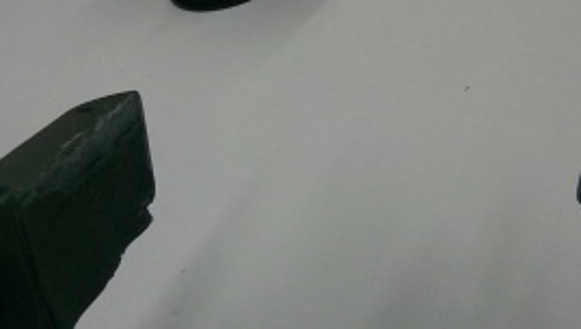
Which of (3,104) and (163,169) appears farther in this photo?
(3,104)

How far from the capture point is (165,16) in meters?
0.300

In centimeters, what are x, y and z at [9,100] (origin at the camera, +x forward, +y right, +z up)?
(27.4, -15.6, 3.6)

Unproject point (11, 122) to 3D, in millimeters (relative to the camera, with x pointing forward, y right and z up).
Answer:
(258, -146, 23)

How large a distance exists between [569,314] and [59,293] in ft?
0.414

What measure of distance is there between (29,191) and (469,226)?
12.9 cm

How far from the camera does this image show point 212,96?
9.17 inches

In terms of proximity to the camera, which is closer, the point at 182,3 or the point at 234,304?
the point at 234,304

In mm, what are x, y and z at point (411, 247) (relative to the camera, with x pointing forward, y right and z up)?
(153, 40, -27)

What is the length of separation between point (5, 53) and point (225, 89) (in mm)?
176

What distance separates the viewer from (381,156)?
0.182m

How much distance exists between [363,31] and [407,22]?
2.3 cm

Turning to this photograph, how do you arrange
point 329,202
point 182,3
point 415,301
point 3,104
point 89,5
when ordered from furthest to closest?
point 89,5
point 182,3
point 3,104
point 329,202
point 415,301

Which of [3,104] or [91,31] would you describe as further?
[91,31]

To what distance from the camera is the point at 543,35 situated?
207mm

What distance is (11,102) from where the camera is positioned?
0.272m

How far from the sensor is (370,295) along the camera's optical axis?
146 millimetres

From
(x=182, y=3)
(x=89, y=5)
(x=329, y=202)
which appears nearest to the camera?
(x=329, y=202)

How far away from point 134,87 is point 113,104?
0.174 m

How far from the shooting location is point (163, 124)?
0.745 ft

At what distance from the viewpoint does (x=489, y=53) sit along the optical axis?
0.207 meters

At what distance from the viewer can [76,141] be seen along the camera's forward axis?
79 mm

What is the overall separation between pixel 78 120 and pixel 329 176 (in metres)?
0.110
